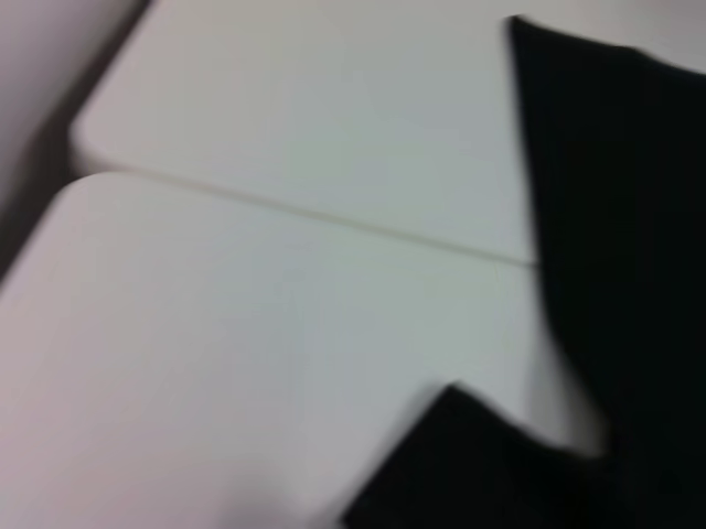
Point 321,164 is at a depth of 38.9 centimeters.
In this image, the depth of point 338,164 is roughly 39.3 centimeters.
The distance between the lens and point 623,308 is 37.1 centimeters.
The distance between the lens and point 256,155 is 38.0 centimeters.
Along the camera's viewing axis, point 56,230 is 30.9 centimeters out.
Of point 204,485 and point 658,88, the one sitting further away is point 658,88.
